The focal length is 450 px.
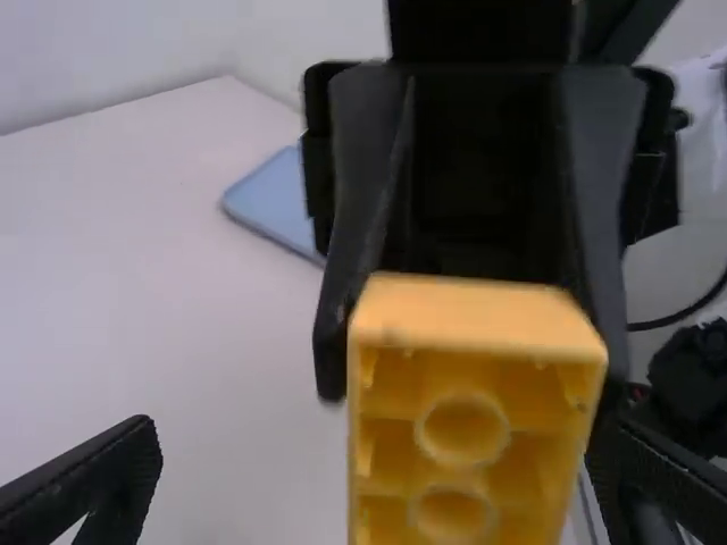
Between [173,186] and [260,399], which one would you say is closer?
[260,399]

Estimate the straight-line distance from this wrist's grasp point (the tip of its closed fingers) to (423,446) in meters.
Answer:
0.033

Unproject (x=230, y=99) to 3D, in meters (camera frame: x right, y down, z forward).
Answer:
(-0.257, -0.319, 0.791)

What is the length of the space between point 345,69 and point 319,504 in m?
0.297

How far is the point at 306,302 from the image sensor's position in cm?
47.2

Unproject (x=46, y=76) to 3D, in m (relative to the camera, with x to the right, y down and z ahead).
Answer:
(-0.367, -0.225, 0.492)

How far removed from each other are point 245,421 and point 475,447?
30.5 centimetres

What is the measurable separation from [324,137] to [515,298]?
0.086 meters

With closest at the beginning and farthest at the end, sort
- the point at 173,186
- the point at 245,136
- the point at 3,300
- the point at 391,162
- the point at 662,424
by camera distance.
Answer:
the point at 391,162
the point at 3,300
the point at 662,424
the point at 173,186
the point at 245,136

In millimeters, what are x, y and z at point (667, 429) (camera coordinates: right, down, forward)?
(260, 135, 388)

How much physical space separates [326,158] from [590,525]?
0.453m

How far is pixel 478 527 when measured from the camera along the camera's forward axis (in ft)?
0.230

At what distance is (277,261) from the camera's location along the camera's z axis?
50.3cm

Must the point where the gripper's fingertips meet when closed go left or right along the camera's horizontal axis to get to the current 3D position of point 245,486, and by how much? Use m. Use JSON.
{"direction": "left", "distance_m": 0.087}

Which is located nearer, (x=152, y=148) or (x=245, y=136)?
(x=152, y=148)

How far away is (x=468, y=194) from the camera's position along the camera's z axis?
0.417 feet

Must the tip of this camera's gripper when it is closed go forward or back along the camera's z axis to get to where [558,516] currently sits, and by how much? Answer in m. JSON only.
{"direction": "back", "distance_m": 0.027}

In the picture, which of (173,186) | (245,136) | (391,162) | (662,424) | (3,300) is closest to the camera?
(391,162)

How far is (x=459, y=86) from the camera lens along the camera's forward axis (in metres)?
0.111

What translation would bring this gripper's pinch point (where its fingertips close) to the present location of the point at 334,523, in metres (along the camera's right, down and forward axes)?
(-0.028, 0.139, 0.214)

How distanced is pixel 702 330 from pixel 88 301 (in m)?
0.503

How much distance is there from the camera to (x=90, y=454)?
0.073m

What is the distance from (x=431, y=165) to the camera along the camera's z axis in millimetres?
123

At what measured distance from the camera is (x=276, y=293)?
46.1 centimetres

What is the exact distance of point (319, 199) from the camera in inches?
5.61

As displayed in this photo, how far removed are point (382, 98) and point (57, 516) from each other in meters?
0.097

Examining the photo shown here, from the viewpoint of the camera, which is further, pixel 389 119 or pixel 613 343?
pixel 389 119
